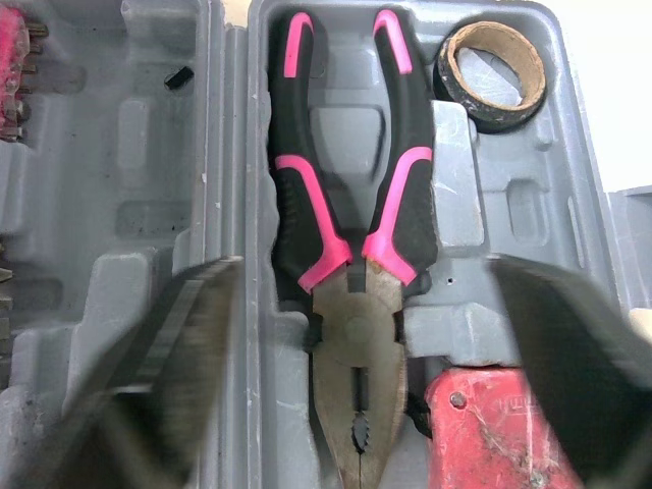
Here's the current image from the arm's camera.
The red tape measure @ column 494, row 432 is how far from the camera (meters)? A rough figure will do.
0.11 m.
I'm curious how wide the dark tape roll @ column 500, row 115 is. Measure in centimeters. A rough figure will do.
4 cm.
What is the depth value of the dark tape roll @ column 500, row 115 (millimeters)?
142 mm.
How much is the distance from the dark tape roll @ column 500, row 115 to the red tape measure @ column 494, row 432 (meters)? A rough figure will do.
0.11 m.
